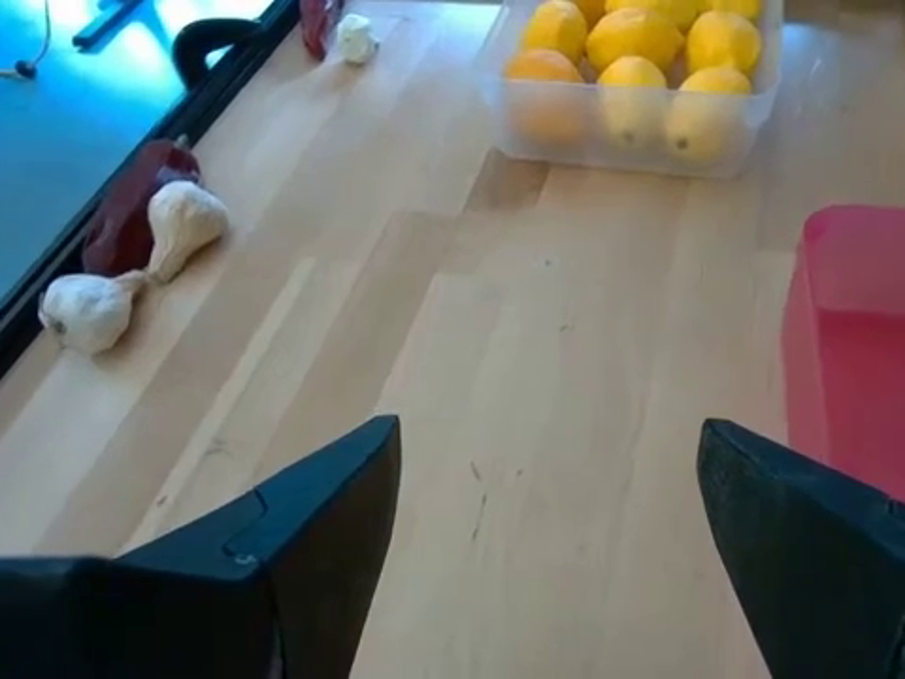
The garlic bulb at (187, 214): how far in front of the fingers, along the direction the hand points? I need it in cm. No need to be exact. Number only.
30

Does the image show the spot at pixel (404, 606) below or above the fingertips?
below

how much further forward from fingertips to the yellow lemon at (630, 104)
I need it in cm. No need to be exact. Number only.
30

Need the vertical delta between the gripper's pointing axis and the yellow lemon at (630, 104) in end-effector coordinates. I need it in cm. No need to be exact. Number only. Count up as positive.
7

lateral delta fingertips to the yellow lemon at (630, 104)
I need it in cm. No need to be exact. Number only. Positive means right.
7

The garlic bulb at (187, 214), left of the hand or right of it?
left

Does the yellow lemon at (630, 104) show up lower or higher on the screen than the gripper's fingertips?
higher

